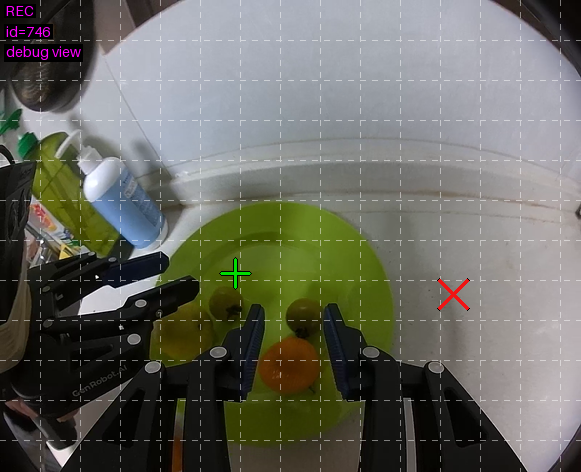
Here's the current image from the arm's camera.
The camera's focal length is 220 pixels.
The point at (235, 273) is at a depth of 0.207 meters.
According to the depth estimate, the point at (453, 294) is 0.158 meters from the camera.
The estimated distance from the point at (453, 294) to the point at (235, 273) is 0.204 meters.
